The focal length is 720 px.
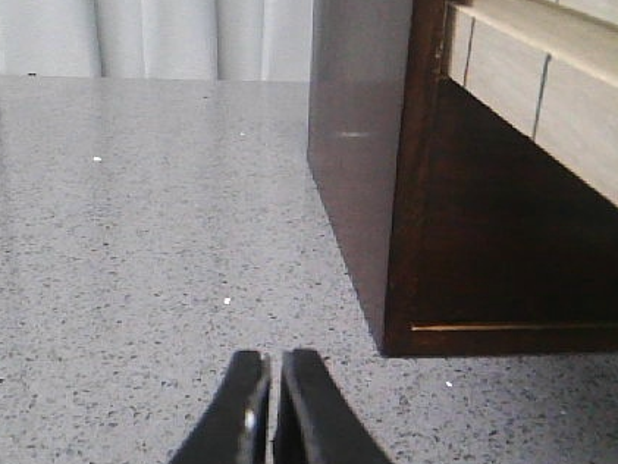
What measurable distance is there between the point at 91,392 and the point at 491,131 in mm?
174

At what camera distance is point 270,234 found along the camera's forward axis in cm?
40.3

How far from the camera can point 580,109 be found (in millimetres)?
171

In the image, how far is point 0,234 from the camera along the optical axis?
1.270 feet

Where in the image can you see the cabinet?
(375, 166)

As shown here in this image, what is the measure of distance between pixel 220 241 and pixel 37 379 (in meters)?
0.138

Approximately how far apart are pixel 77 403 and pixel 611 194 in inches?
7.65

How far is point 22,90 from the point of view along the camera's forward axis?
66.6cm

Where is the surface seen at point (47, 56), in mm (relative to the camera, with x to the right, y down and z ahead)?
(-263, -176, 713)

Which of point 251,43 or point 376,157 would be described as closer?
point 376,157

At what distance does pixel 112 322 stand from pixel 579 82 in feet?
0.714

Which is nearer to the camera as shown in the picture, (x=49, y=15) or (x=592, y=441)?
(x=592, y=441)

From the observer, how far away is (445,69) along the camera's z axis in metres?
0.253

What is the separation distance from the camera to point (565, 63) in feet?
0.577

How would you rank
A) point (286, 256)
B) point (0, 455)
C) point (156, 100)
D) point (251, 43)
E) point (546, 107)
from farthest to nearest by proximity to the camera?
point (251, 43) > point (156, 100) > point (286, 256) > point (0, 455) > point (546, 107)

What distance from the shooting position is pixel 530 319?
0.981 feet

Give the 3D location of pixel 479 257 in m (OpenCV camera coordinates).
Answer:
(0.066, 0.010, 0.284)

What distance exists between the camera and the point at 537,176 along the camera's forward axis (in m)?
0.273
